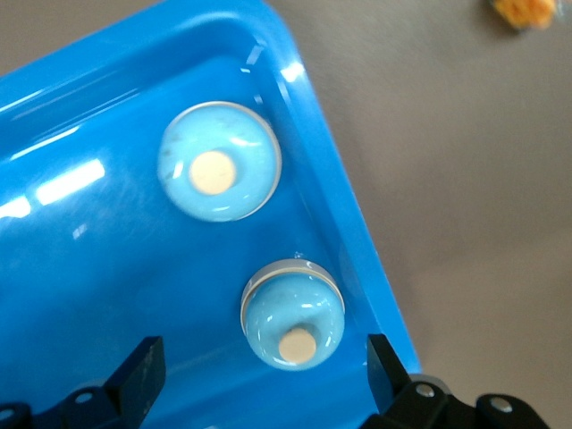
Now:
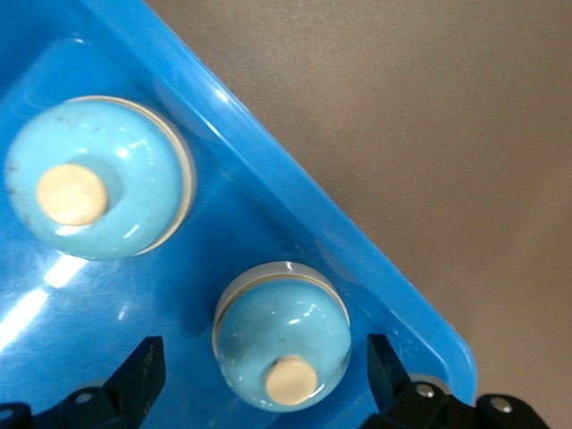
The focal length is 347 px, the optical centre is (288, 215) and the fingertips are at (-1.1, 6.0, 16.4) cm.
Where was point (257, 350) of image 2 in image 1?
[278, 318]
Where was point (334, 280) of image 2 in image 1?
[342, 288]
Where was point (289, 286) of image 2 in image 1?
[312, 281]
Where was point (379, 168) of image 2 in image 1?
[403, 220]
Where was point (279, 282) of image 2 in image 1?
[305, 276]
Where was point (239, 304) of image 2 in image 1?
[272, 282]
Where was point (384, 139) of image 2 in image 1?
[414, 202]
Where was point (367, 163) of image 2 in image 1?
[396, 214]
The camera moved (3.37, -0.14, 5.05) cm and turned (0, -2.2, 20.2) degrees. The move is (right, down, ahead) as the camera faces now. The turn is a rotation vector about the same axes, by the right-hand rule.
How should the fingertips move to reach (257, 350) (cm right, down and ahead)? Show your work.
In image 1: (278, 318)
Lens distortion: small
Corrected for the turn = (278, 318) rotated by (0, 2.2, -20.2) degrees = (327, 313)
Shift in x = 327 − 257 = 70 px
Pixels from centre = 327 − 288 = 39 px
Depth = (focal length × move right − pixels from centre × move ahead) / shift = (347 × 3.37 − 39 × 5.05) / 70 = (1169.39 − 196.95) / 70 = 972.44 / 70 = 13.9 cm
Right of the camera = (x − centre x) × depth / focal length = (257 − 288) × 13.9 / 347 = -1.2 cm
Down from the camera = (y − centre y) × depth / focal length = (350 − 215) × 13.9 / 347 = 5.4 cm
From the fingertips = (right, down, depth) − fingertips = (-1.2, 5.4, 13.9) − (-1.1, 6.0, 16.4) = (-0.1, -0.6, -2.5) cm
If I closed now, would that point be between the fingertips? yes
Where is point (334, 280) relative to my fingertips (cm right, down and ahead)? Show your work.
In image 1: (342, 288)
Lens distortion: small
Corrected for the turn = (342, 288) rotated by (0, 2.2, -20.2) degrees = (378, 263)
Shift in x = 378 − 334 = 44 px
Pixels from centre = 378 − 288 = 90 px
Depth = (focal length × move right − pixels from centre × move ahead) / shift = (347 × 3.37 − 90 × 5.05) / 44 = (1169.39 − 454.5) / 44 = 714.89 / 44 = 16.2 cm
Right of the camera = (x − centre x) × depth / focal length = (334 − 288) × 16.2 / 347 = 2.1 cm
Down from the camera = (y − centre y) × depth / focal length = (280 − 215) × 16.2 / 347 = 3.0 cm
From the fingertips = (right, down, depth) − fingertips = (2.1, 3.0, 16.2) − (-1.1, 6.0, 16.4) = (3.2, -3.0, -0.2) cm
If I closed now, would that point be between the fingertips? no
